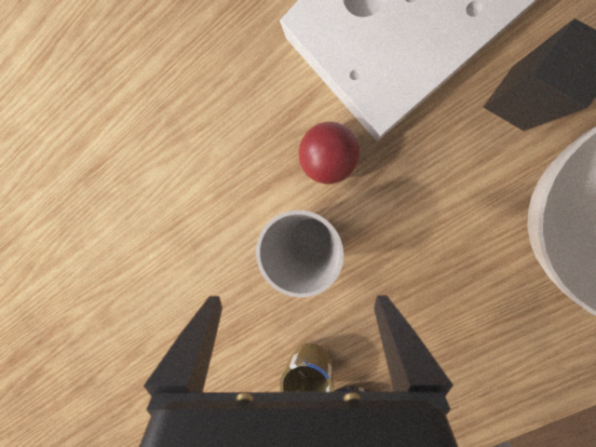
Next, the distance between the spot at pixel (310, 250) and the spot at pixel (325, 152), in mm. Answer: 110
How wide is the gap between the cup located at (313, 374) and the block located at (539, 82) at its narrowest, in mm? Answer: 285
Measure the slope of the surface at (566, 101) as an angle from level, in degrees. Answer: 89
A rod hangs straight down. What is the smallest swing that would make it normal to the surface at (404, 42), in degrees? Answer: 0
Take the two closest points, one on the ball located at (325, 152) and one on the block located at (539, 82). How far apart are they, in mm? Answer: 119
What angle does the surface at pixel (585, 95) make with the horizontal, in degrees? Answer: 0
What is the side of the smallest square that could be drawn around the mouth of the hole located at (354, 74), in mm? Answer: 9
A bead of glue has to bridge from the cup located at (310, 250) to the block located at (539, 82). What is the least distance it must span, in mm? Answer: 171
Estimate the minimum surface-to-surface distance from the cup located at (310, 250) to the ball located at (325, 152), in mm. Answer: 30
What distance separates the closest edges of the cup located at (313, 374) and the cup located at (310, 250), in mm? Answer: 85
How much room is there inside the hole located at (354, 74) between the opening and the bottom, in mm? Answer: 4
